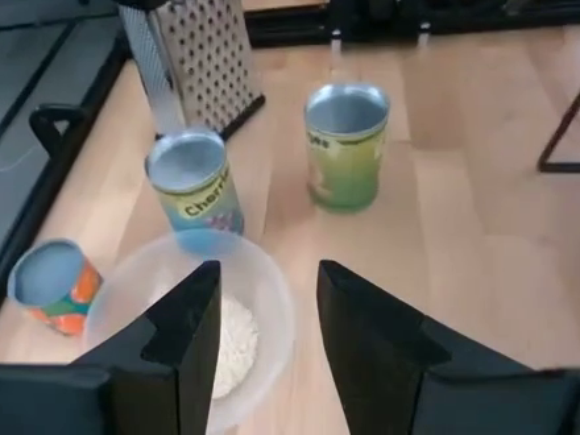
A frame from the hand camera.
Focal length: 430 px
The straight-line distance between the gripper tips and the metal grater near [191, 40] is 34 cm.
The horizontal offset in the image from the tool tip to the green Orange can near [346, 144] is 8 cm to the right.
In the gripper's forward direction, the gap from the tips to the green Orange can near [346, 144] measures 23 cm.
